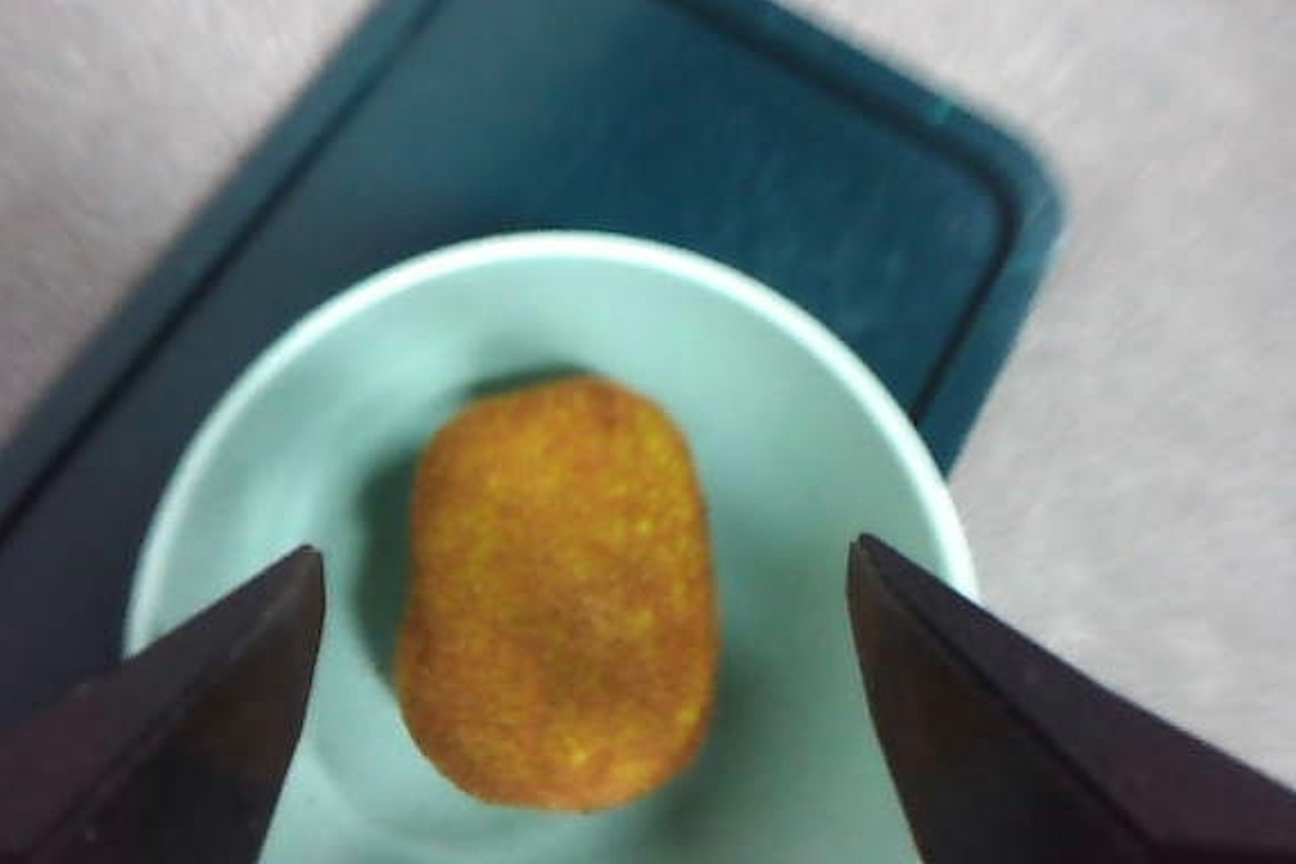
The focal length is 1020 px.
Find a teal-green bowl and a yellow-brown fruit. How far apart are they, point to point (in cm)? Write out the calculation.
Teal-green bowl: at (290, 425), depth ~ 17.0 cm
Yellow-brown fruit: at (563, 587), depth ~ 16.1 cm
Offset in the image plane ~ 5.2 cm
Depth offset = 17.0 - 16.1 = 0.9 cm
Distance = sqrt(offset in the image plane**2 + depth offset**2) = sqrt(5.2**2 + 0.9**2) = 5.3 cm
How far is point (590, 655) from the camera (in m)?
0.158
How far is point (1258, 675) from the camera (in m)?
0.212
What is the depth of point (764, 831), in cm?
18.5
